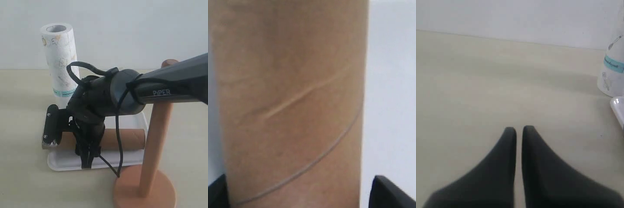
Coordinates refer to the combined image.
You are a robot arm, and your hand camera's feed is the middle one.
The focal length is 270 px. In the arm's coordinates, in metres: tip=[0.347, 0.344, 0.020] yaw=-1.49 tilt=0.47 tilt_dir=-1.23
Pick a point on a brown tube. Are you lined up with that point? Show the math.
Brown tube: pixel (291, 111)
Spot straight below the gripper: (305, 194)
Error right in the picture ~ -0.017 m
Error up in the picture ~ 0.043 m
Picture right, in the arm's axes = (cos(yaw), sin(yaw)) = (cos(-1.49), sin(-1.49)) = (0.081, -0.997)
Picture up, in the arm's axes = (-sin(yaw), cos(yaw)) = (0.997, 0.081)
Move = error right * picture right + error up * picture up = -0.017 * (0.081, -0.997) + 0.043 * (0.997, 0.081) = (0.041, 0.020) m
New position = tip + move = (0.347, 0.344) + (0.041, 0.020) = (0.388, 0.364) m
Distance to move = sqrt(0.041**2 + 0.020**2) = 0.046 m
Lined up (within 0.02 m)? 0.046 >= 0.02, so no
